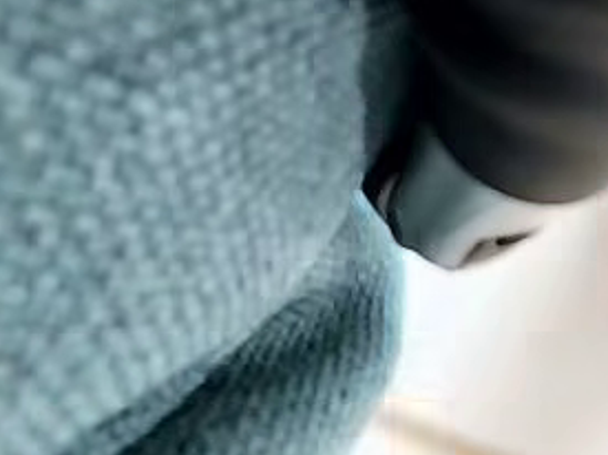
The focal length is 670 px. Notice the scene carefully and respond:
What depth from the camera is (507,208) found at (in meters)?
0.075

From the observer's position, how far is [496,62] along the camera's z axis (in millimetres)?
63

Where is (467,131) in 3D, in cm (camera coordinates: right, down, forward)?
(1.8, -1.1, 7.1)

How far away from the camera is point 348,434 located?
9.0 centimetres

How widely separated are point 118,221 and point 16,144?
0.012 m

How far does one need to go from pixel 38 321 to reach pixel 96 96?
0.021 metres

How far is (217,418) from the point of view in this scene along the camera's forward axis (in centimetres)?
8.1

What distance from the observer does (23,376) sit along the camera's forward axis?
0.063 m

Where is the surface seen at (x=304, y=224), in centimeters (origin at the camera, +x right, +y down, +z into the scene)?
(0.0, -0.1, 7.6)

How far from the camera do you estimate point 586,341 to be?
0.843 m

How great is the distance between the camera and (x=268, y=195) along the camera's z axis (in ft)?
0.235

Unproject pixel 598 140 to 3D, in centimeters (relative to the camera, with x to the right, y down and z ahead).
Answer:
(2.9, -0.9, 6.4)

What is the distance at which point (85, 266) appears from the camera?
0.205ft

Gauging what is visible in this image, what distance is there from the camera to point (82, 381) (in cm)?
6.8

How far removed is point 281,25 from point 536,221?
0.121ft

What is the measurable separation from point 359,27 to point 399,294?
43mm

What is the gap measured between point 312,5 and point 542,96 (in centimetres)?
2.4
